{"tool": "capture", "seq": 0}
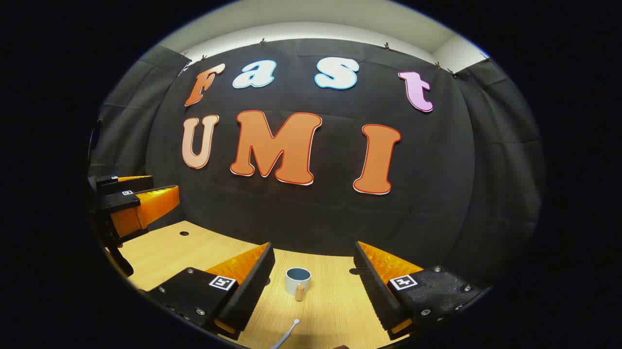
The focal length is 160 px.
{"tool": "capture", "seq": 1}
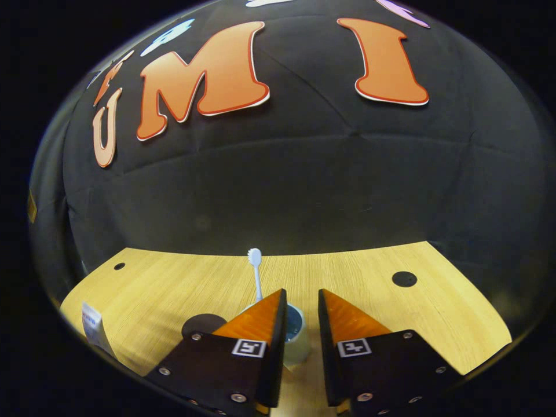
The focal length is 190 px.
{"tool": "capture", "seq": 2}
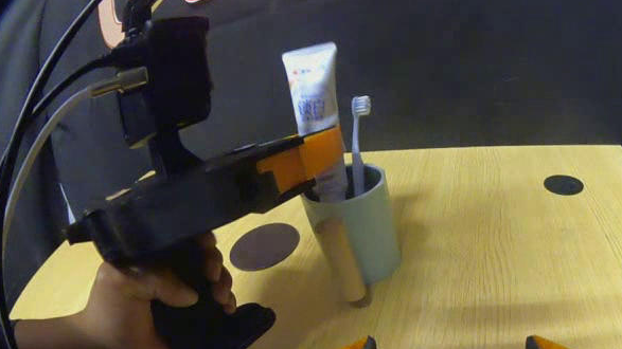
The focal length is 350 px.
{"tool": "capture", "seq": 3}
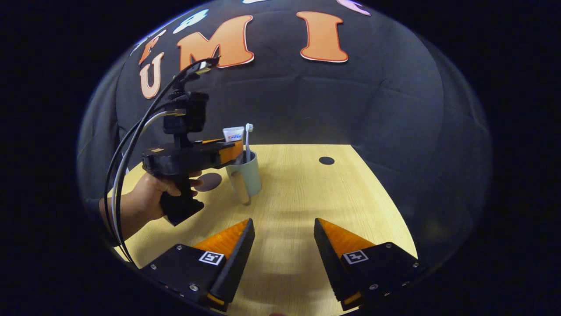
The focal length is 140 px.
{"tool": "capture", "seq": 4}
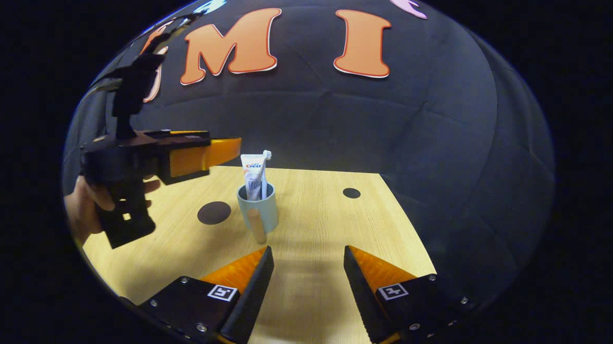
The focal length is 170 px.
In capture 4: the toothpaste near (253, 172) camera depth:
30.2 centimetres
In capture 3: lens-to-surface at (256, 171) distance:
29.6 centimetres
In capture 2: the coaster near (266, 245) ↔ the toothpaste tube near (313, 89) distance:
24.5 centimetres
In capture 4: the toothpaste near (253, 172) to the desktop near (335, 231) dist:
21.5 centimetres
